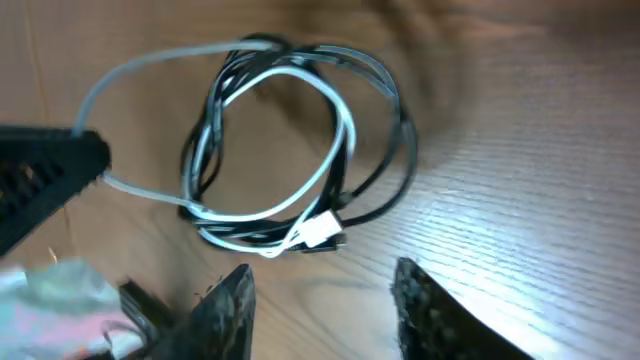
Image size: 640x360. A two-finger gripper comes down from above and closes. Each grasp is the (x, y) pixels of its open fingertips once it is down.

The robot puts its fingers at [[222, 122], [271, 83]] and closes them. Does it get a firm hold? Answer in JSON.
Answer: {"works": false, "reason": "slips"}

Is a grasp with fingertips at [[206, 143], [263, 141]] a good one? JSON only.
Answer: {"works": true}

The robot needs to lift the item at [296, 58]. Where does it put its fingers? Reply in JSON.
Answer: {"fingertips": [[218, 144], [247, 142]]}

